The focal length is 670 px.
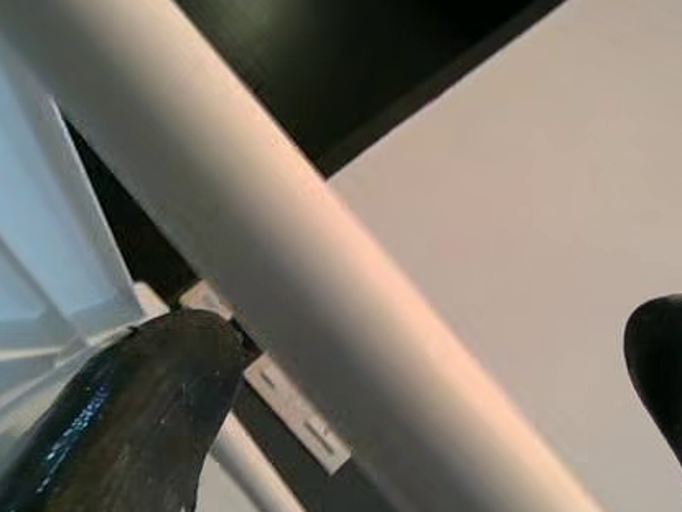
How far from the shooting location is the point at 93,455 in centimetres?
6.4

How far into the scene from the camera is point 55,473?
6.2 centimetres

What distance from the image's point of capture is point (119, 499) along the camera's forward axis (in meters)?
0.065

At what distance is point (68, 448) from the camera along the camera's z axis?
0.064m

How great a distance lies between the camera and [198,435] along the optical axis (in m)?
0.084

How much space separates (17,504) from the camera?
0.059m
